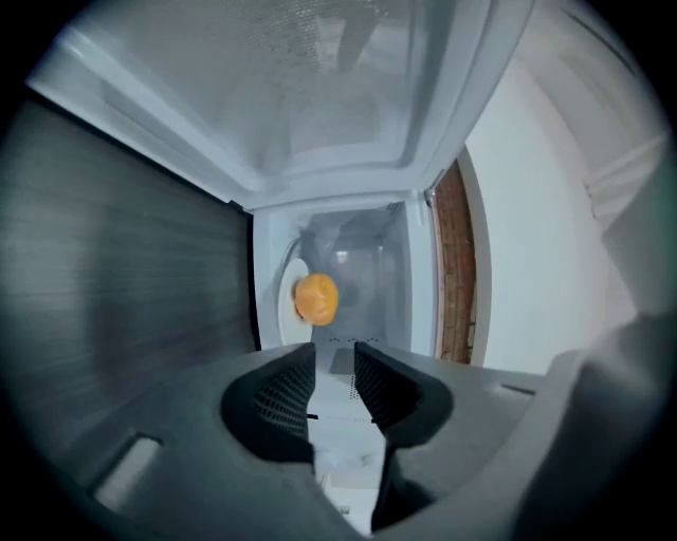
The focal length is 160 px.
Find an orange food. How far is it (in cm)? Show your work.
Location: (315, 296)
Edge pixels: (294, 299), (337, 299)
Span in pixels = 337 - 294 = 43 px
True span: about 6.3 cm
Depth = focal length * true span / span in pixels = 160 * 6.3 / 43 = 23.4 cm
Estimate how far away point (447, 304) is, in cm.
61.7
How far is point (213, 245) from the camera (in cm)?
16.4
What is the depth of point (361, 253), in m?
0.449
